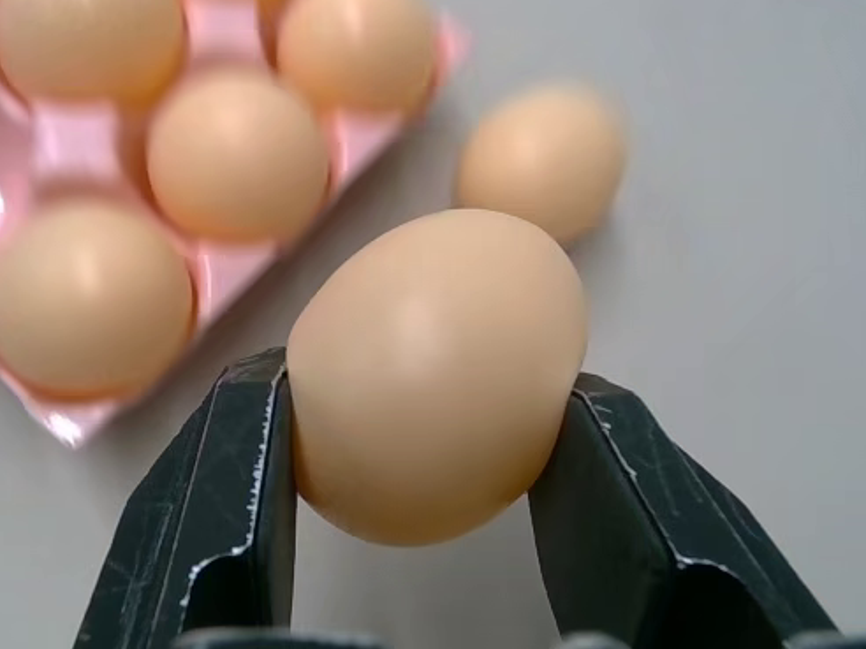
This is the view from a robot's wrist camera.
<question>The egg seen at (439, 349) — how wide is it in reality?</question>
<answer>approx. 3.5 centimetres</answer>
